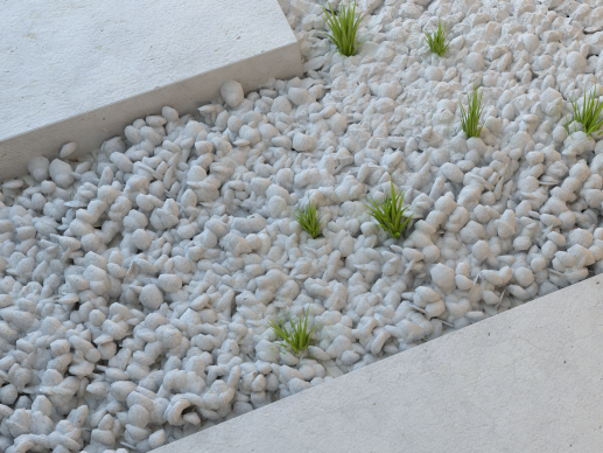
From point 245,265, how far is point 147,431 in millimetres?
375

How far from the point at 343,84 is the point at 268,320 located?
561 mm

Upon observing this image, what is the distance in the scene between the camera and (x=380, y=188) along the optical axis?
208 cm

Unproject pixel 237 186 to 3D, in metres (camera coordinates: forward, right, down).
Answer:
(2.11, -0.12, -0.08)

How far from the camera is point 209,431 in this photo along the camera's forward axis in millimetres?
1825

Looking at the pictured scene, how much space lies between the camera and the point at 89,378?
195 centimetres

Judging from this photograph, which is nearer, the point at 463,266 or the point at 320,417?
the point at 320,417

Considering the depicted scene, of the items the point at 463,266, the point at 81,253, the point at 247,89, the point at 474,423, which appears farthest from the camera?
the point at 247,89

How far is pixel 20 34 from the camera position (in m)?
2.28

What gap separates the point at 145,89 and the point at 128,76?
48mm

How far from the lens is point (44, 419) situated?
187cm

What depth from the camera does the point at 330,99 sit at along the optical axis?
2.23 m

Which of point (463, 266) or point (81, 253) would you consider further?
point (81, 253)

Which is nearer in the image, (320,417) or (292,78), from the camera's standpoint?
(320,417)

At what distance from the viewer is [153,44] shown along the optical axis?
224cm

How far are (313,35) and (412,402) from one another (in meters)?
0.90

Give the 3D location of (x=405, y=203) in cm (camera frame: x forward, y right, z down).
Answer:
(208, 21, -5)

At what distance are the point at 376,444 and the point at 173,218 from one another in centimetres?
62

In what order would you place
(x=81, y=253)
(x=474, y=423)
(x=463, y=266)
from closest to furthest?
1. (x=474, y=423)
2. (x=463, y=266)
3. (x=81, y=253)

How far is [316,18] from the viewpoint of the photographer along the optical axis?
7.68 ft

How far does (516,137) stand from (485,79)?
184 millimetres

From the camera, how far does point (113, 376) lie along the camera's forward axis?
6.28 feet

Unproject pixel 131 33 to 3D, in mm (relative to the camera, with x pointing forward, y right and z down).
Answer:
(2260, -342, -385)
